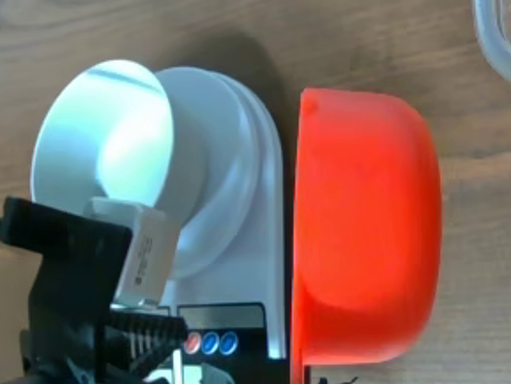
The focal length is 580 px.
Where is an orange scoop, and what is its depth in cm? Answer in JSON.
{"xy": [366, 183], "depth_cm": 9.7}
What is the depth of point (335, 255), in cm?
9.5
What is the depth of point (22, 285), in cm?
48.8
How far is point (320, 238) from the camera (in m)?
0.10
